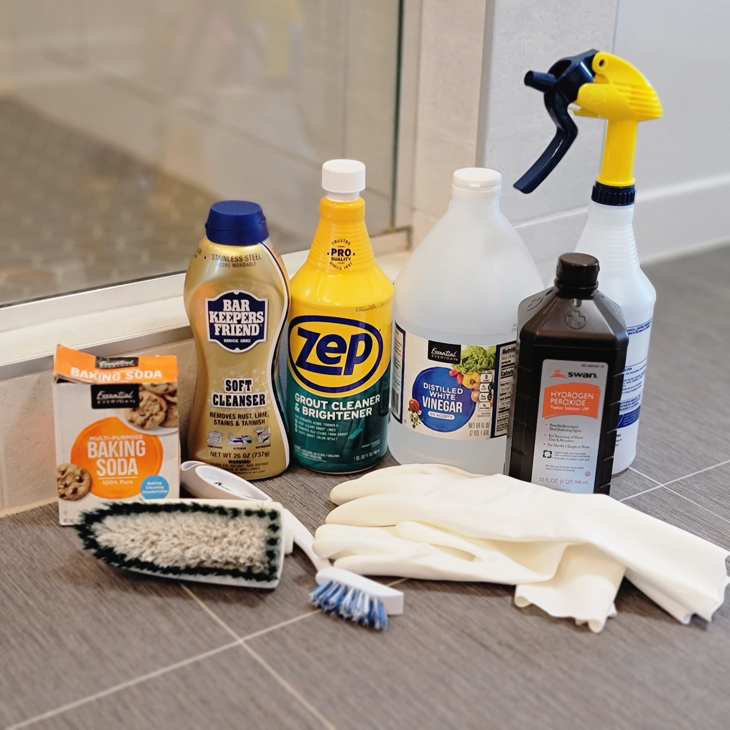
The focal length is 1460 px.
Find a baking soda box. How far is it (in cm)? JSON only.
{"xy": [115, 430], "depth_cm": 109.9}
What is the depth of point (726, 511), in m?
1.166
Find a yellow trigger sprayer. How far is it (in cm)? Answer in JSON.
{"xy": [608, 199], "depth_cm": 112.8}
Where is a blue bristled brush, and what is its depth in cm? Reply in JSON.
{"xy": [329, 577], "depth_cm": 104.5}
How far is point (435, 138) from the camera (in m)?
1.310
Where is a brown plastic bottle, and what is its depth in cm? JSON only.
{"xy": [566, 382], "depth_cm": 109.2}
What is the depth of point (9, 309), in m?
1.179
